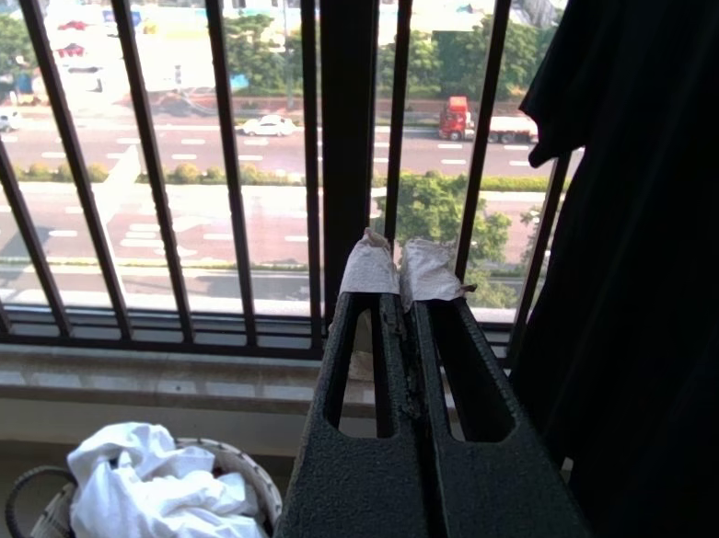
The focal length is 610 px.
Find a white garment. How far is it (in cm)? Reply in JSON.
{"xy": [169, 535], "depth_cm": 83.0}
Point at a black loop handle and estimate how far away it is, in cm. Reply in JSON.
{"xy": [42, 471], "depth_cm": 92.7}
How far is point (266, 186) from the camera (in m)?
1.039
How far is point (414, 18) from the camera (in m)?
0.824
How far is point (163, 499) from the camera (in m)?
0.885
